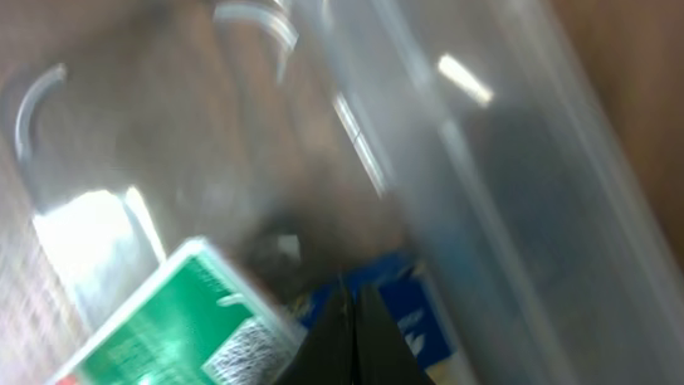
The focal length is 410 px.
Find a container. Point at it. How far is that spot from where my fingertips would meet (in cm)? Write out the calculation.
Where the fingertips would meet: at (352, 316), depth ≈ 9.5 cm
Container: at (327, 94), depth ≈ 15.4 cm
Ahead = object depth − fingertip depth = 15.4 − 9.5 = 5.9 cm
Right of the fingertips ≈ -1.0 cm
Down from the fingertips ≈ -6.2 cm
Distance = √(ahead² + right² + down²) = √(5.9² + (-1.0)² + (-6.2)²) = 8.6 cm
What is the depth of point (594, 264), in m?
0.167
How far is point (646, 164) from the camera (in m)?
0.174
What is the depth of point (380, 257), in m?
0.152
